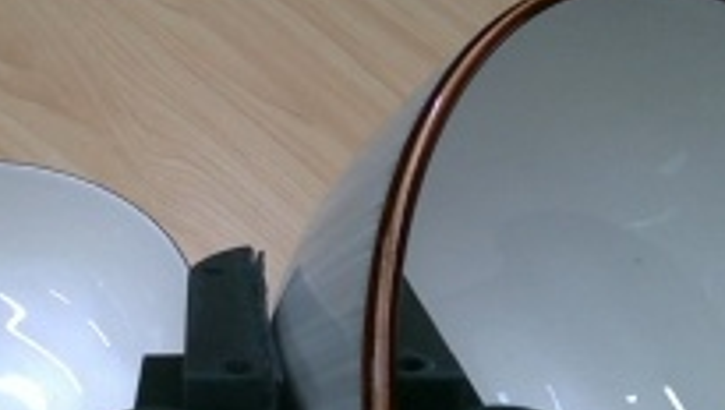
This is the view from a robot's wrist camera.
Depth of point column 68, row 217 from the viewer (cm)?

22.0 centimeters

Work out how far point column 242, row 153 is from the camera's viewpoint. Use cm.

36.8 centimeters

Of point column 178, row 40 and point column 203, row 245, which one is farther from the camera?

point column 178, row 40

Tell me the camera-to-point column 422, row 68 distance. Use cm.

44.2 centimeters

